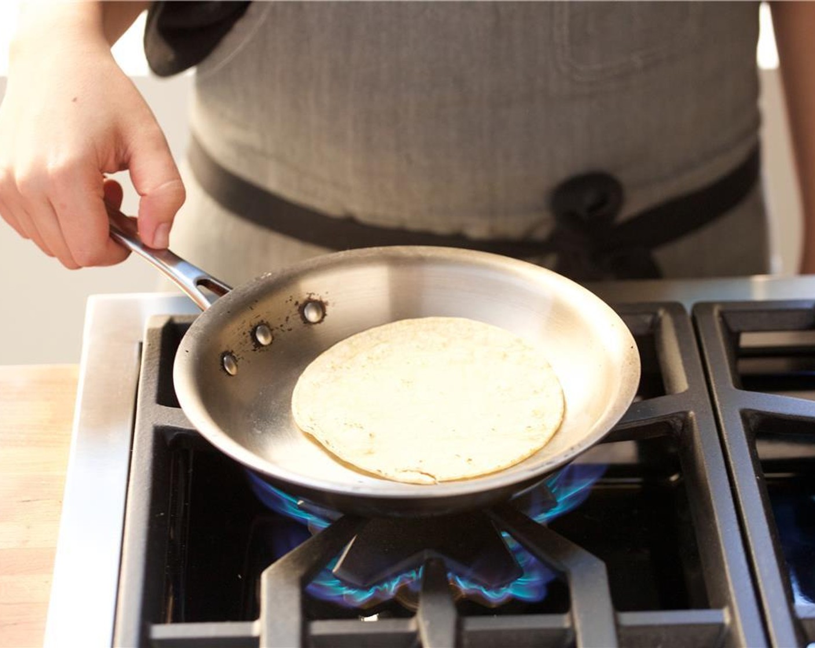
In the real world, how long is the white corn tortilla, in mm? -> approximately 156 mm
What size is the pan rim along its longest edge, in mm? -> approximately 240 mm
